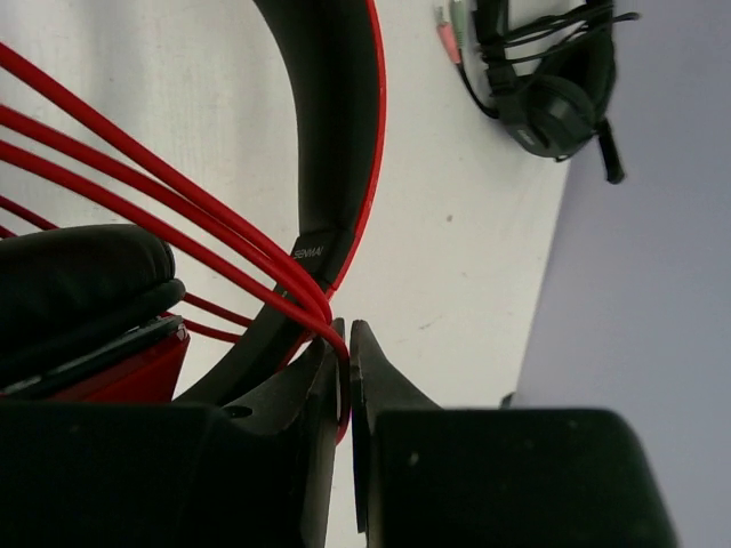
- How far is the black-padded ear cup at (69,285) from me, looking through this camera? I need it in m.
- 0.081 m.
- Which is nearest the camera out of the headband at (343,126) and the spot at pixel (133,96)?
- The headband at (343,126).
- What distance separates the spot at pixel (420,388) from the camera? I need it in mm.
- 488 mm.
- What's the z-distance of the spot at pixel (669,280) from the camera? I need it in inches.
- 19.4 in.
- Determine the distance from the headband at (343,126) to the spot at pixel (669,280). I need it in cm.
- 51.0 cm.
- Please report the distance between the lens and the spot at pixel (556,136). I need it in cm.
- 38.8 cm.
